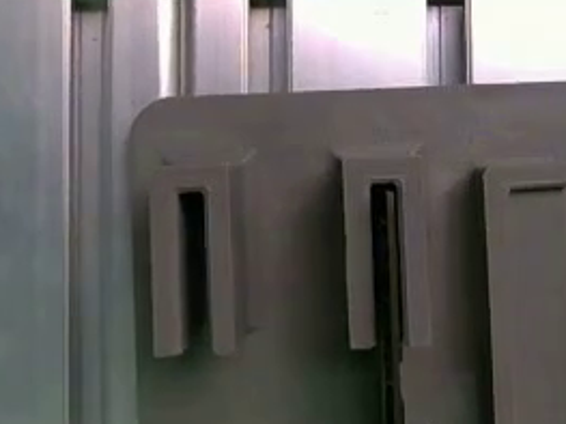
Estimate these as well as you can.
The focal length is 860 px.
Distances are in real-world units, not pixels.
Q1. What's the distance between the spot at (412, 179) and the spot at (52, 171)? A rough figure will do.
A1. 0.08 m

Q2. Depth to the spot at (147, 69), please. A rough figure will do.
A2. 0.19 m

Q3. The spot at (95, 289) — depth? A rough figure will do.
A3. 0.19 m

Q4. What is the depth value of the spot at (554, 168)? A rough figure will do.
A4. 0.18 m

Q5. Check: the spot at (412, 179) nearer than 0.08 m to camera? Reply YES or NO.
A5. NO

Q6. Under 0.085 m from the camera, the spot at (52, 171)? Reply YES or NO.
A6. NO

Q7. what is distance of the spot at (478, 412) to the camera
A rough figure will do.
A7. 0.18 m

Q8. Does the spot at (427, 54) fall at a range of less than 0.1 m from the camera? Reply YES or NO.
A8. NO

